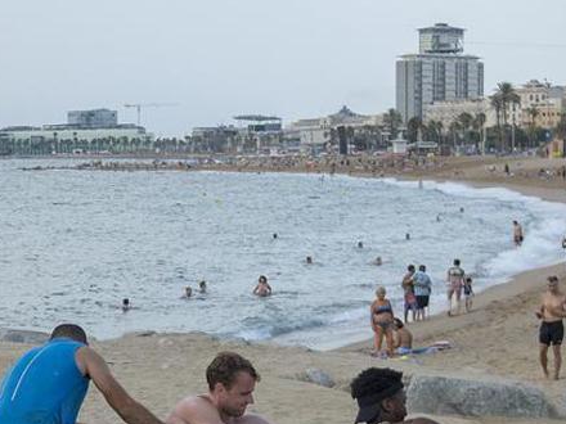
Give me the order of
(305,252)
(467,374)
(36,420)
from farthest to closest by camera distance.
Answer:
1. (305,252)
2. (467,374)
3. (36,420)

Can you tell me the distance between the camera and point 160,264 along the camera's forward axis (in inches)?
1946

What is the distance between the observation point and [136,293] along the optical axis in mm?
38477

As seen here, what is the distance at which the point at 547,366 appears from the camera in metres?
18.6

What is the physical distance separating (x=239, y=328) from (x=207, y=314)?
3.48m

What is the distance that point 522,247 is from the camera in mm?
50342

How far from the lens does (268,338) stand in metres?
27.6

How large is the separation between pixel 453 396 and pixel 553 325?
4.86 meters

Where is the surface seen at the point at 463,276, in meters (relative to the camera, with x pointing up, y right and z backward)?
(-1.55, 4.24, -30.22)

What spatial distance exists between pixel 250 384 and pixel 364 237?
56.1m

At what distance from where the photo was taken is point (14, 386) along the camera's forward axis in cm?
608

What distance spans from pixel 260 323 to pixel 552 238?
2669 cm

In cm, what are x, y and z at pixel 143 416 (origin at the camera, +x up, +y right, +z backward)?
(-98, -66, -591)

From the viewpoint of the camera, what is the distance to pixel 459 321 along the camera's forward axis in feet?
91.9

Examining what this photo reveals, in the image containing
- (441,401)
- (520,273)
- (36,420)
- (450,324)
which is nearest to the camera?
(36,420)

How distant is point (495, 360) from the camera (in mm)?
21350

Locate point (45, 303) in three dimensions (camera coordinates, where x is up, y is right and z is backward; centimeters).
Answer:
(-266, -686, -3573)

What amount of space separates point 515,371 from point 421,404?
21.6 feet

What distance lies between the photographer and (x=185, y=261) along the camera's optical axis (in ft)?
165

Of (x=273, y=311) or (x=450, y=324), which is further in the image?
(x=273, y=311)

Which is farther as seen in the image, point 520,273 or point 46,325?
point 520,273

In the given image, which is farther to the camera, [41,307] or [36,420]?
[41,307]

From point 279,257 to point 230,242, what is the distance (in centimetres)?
1052
